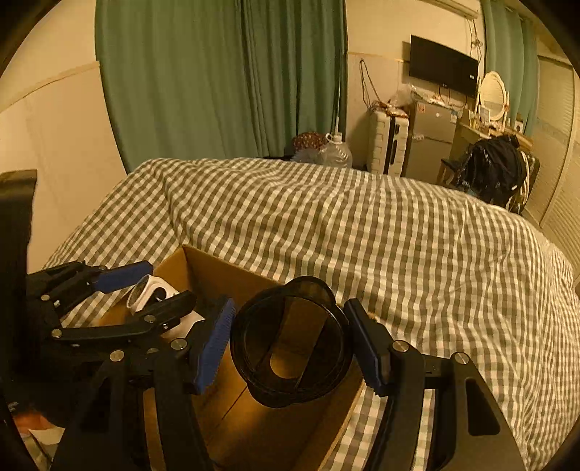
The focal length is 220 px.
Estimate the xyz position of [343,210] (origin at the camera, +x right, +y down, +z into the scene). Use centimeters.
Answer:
(8.5, -5.1, 34.2)

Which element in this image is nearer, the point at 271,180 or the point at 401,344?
the point at 401,344

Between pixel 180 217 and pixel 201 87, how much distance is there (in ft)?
4.167

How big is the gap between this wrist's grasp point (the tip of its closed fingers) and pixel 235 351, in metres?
0.044

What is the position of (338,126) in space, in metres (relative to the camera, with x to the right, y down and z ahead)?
(0.481, -1.146, 1.963)

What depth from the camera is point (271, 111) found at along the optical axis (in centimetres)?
198.9

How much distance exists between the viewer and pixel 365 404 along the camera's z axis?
0.180 metres

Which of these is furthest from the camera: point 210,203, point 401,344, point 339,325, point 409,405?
point 210,203

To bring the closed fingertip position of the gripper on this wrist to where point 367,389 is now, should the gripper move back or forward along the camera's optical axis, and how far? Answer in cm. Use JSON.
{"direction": "forward", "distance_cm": 6.5}

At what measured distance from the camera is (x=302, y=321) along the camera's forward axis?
0.676ft

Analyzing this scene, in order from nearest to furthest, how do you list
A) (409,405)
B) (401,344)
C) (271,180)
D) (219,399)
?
1. (409,405)
2. (401,344)
3. (219,399)
4. (271,180)

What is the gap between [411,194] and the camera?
1.113ft

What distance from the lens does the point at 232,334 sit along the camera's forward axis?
0.334ft

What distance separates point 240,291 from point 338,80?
223.2 centimetres

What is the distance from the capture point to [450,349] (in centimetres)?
19.5

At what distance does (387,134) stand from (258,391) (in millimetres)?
1829

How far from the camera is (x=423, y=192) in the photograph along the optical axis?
345 millimetres

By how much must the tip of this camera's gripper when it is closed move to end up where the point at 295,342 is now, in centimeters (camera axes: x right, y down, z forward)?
(0.6, 7.5, 10.5)

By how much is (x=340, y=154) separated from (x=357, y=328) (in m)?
1.575

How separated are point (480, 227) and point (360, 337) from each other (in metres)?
0.342

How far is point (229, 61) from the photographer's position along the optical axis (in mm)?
1359

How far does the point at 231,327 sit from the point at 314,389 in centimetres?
5.0

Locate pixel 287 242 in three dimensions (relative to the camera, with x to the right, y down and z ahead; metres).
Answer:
(-0.003, 0.000, 0.342)

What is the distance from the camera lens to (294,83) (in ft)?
5.864

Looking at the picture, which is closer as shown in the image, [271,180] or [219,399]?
[219,399]

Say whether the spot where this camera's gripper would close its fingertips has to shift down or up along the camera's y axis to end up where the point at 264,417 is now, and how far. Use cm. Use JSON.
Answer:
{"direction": "down", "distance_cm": 14.9}

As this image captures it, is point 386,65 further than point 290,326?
Yes
